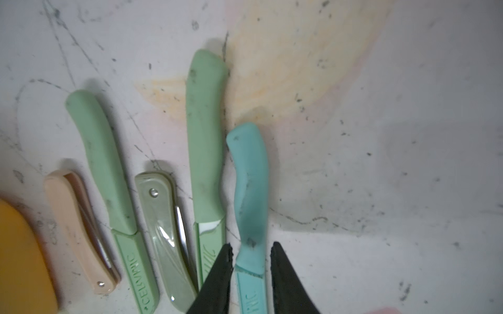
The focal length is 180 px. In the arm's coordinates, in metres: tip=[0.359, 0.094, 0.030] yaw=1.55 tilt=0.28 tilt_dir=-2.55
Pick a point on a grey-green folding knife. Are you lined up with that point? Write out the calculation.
Grey-green folding knife: at (163, 231)
Where the gripper would land: (251, 246)
Error right in the image ≈ -0.056 m
Error up in the image ≈ 0.002 m
Image right, in the arm's axes = (cos(yaw), sin(yaw)) = (cos(1.55), sin(1.55)) = (0.021, 1.000)
Image up, in the arm's axes = (-sin(yaw), cos(yaw)) = (-1.000, 0.021)
Move = error right × image right + error up × image up = -0.056 × (0.021, 1.000) + 0.002 × (-1.000, 0.021) = (-0.003, -0.056) m
Goal = tip + move = (0.359, 0.094) + (-0.003, -0.056) = (0.356, 0.038) m
Distance to move = √((-0.003)² + (-0.056)²) = 0.056 m
Lined up (within 0.02 m)? 0.056 ≥ 0.02, so no
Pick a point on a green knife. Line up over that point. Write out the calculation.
Green knife: at (207, 141)
Where the gripper would land: (251, 246)
Error right in the image ≈ -0.022 m
Error up in the image ≈ 0.057 m
Image right, in the arm's axes = (cos(yaw), sin(yaw)) = (cos(1.55), sin(1.55)) = (0.021, 1.000)
Image up, in the arm's axes = (-sin(yaw), cos(yaw)) = (-1.000, 0.021)
Move = error right × image right + error up × image up = -0.022 × (0.021, 1.000) + 0.057 × (-1.000, 0.021) = (-0.057, -0.021) m
Goal = tip + move = (0.359, 0.094) + (-0.057, -0.021) = (0.302, 0.073) m
Distance to move = √((-0.057)² + (-0.021)²) = 0.061 m
Lined up before the move (within 0.02 m)? 0.061 ≥ 0.02, so no
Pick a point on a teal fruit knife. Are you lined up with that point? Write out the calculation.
Teal fruit knife: at (250, 177)
Where the gripper would land: (251, 246)
Error right in the image ≈ 0.000 m
Error up in the image ≈ 0.041 m
Image right, in the arm's axes = (cos(yaw), sin(yaw)) = (cos(1.55), sin(1.55)) = (0.021, 1.000)
Image up, in the arm's axes = (-sin(yaw), cos(yaw)) = (-1.000, 0.021)
Move = error right × image right + error up × image up = 0.000 × (0.021, 1.000) + 0.041 × (-1.000, 0.021) = (-0.041, 0.001) m
Goal = tip + move = (0.359, 0.094) + (-0.041, 0.001) = (0.318, 0.095) m
Distance to move = √((-0.041)² + 0.001²) = 0.041 m
Lined up (within 0.02 m)? 0.041 ≥ 0.02, so no
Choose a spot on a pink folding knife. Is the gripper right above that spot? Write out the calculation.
Pink folding knife: at (76, 228)
Where the gripper would land: (251, 246)
Error right in the image ≈ -0.124 m
Error up in the image ≈ -0.006 m (measured in the arm's xy plane; from this camera angle, the point appears above the landing spot)
Image right, in the arm's axes = (cos(yaw), sin(yaw)) = (cos(1.55), sin(1.55)) = (0.021, 1.000)
Image up, in the arm's axes = (-sin(yaw), cos(yaw)) = (-1.000, 0.021)
Move = error right × image right + error up × image up = -0.124 × (0.021, 1.000) + (-0.006) × (-1.000, 0.021) = (0.003, -0.124) m
Goal = tip + move = (0.359, 0.094) + (0.003, -0.124) = (0.362, -0.030) m
Distance to move = √(0.003² + (-0.124)²) = 0.124 m
Lined up (within 0.02 m)? 0.124 ≥ 0.02, so no
